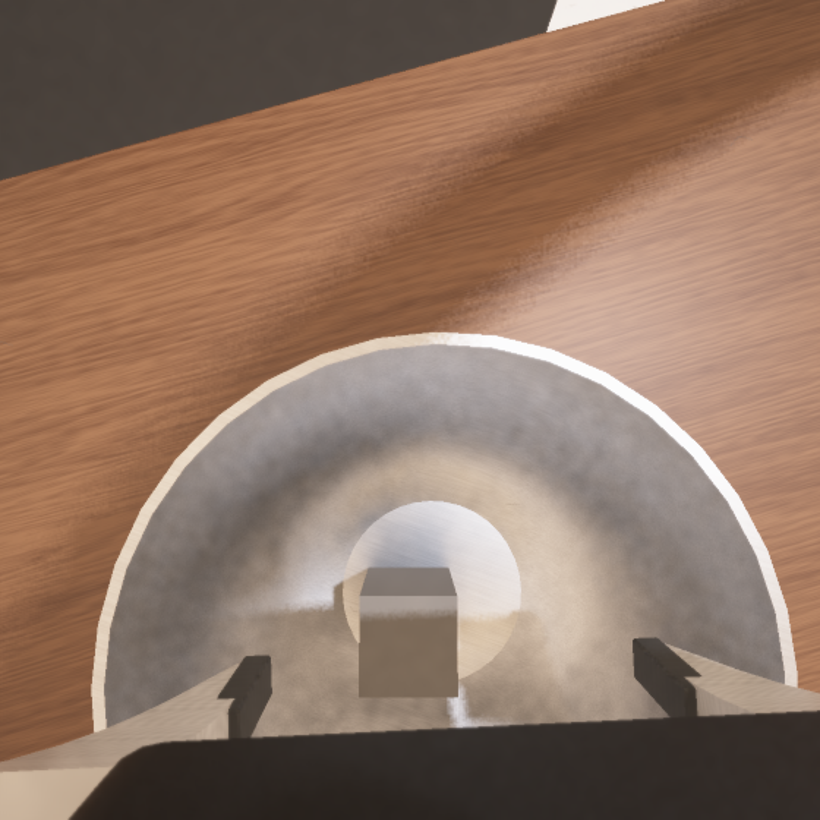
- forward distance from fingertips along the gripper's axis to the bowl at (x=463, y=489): 51 millimeters
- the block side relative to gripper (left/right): Left
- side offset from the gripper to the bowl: Right: 9 millimeters
